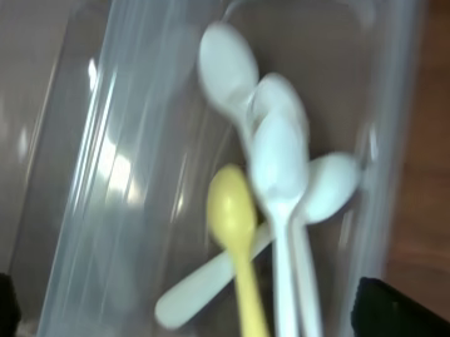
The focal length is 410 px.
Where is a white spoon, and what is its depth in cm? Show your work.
Position in the image: (228, 67)
Opposite edges: (202, 88), (255, 88)
Apparent size = 255 - 202 = 53 px
True size ≈ 3.6 cm
Depth = focal length * true size / apparent size = 410 * 3.6 / 53 = 27.8 cm
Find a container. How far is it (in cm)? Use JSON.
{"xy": [85, 128], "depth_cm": 32.7}
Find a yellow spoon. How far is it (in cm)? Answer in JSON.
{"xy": [231, 208], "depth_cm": 25.2}
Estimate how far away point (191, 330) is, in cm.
26.8
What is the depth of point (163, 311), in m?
0.261
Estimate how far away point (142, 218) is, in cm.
29.5
